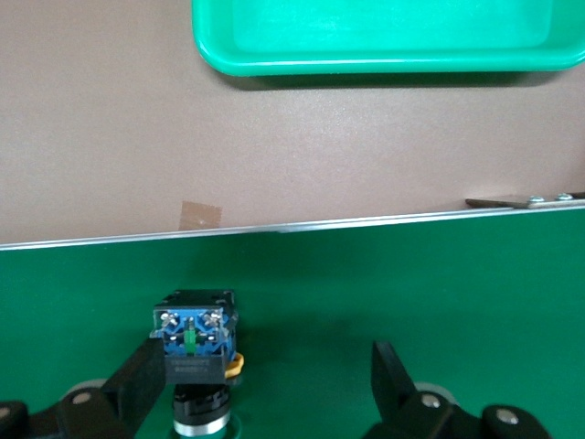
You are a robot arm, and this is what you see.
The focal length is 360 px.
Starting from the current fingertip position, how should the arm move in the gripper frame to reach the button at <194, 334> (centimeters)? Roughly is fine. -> Head 3 centimeters to the left, 1 centimeter up and 0 centimeters back.
